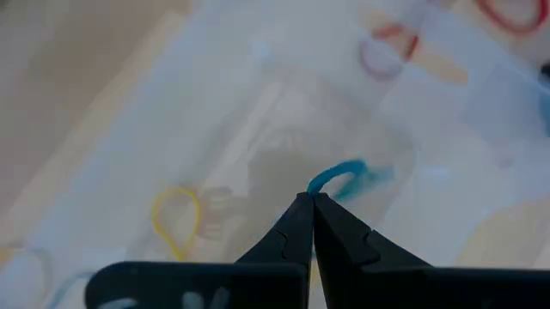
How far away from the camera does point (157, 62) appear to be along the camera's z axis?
0.556ft

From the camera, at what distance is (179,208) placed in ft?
0.543

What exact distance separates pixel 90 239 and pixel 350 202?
15.8 cm

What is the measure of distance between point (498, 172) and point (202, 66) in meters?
0.198

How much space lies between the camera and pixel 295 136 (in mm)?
169

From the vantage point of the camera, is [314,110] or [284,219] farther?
[314,110]

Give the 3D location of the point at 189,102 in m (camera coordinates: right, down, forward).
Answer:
(-0.054, -0.033, 0.169)

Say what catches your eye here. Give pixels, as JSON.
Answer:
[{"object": "yellow band", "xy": [175, 218]}, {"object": "blue rubber band", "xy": [344, 178]}]

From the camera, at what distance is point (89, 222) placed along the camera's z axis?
16.5 centimetres

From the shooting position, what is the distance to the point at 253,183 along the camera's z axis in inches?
6.57

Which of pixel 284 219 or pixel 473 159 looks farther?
pixel 473 159

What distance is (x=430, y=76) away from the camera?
0.175m

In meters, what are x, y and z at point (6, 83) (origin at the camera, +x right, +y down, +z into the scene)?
(-0.163, -0.044, 0.166)

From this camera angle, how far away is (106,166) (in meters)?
0.167

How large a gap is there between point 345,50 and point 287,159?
0.078m

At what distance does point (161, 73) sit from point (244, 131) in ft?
0.204

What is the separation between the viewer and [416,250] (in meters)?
0.172
